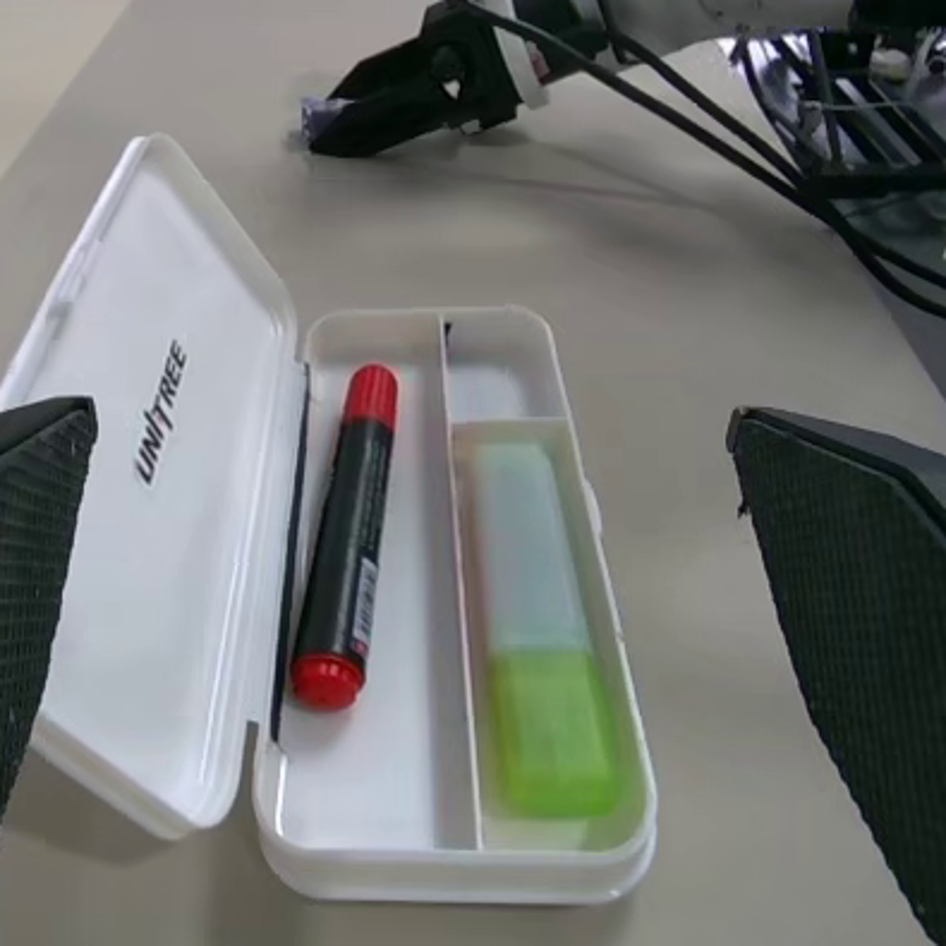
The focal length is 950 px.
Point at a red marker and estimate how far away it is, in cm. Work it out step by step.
Pixel: (348, 530)
Endpoints: (319, 533), (379, 541)
Span in the image = sqrt((379 - 319)^2 + (541 - 533)^2) = 61 px
Real span ≈ 1.6 cm
Depth = focal length * real span / span in the image = 950 * 1.6 / 61 = 24.9 cm
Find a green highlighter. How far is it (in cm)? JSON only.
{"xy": [537, 623], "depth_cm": 23.2}
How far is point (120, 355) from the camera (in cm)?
23.6
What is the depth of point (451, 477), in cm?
27.8
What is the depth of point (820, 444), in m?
0.09
